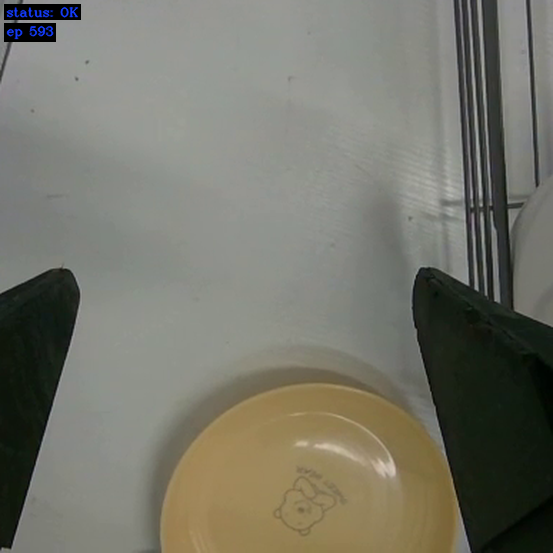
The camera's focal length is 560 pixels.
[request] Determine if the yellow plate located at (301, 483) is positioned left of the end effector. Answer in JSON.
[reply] {"answer": false}
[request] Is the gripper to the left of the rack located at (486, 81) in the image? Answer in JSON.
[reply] {"answer": true}
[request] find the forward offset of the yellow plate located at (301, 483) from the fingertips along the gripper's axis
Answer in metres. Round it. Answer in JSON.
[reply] {"answer_m": 0.02}
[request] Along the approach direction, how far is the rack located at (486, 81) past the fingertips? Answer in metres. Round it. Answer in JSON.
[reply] {"answer_m": 0.22}
